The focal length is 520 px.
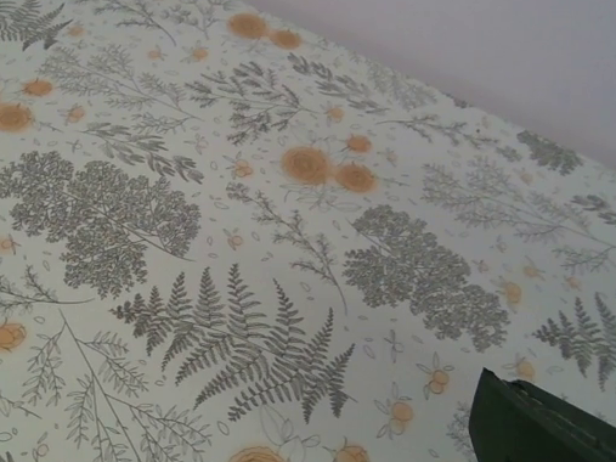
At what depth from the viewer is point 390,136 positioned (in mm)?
464

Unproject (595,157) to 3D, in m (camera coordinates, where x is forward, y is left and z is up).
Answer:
(0.507, -0.255, 0.066)

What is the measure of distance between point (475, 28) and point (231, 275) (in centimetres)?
30.2

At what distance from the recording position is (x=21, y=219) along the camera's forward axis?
34.1 centimetres

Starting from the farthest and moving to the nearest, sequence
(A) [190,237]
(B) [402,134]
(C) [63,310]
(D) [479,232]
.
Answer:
(B) [402,134] > (D) [479,232] > (A) [190,237] > (C) [63,310]

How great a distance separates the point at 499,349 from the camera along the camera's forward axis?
1.221 feet

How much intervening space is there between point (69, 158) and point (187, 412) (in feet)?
0.697

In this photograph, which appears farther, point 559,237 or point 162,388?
point 559,237

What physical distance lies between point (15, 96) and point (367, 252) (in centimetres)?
31.0

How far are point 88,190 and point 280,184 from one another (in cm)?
14.6

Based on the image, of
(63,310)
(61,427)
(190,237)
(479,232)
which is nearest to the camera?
(61,427)

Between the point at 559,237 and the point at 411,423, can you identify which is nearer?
the point at 411,423

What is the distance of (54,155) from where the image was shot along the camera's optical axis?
1.237 ft

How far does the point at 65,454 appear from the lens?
271mm

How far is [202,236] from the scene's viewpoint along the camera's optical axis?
367 mm

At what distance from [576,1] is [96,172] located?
385 mm

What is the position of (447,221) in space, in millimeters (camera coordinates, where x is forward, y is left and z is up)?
(425, -106, 7)

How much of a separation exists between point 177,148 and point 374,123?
0.175 meters

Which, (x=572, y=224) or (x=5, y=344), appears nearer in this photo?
(x=5, y=344)

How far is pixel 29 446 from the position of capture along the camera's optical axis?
0.880ft

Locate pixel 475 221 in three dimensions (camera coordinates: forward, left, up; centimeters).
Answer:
(43.1, -12.9, 0.7)

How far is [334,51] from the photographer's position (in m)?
0.514

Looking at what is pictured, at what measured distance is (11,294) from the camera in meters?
0.311
